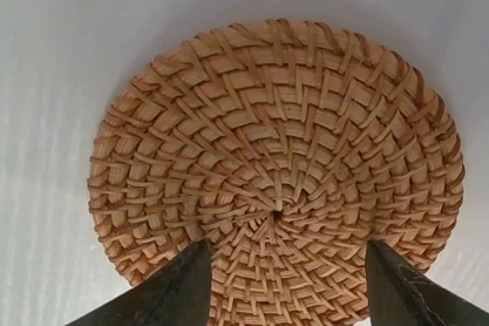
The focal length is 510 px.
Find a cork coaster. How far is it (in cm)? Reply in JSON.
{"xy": [278, 154], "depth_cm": 13.7}
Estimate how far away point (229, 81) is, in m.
0.126
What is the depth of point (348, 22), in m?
0.124
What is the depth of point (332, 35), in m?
0.124
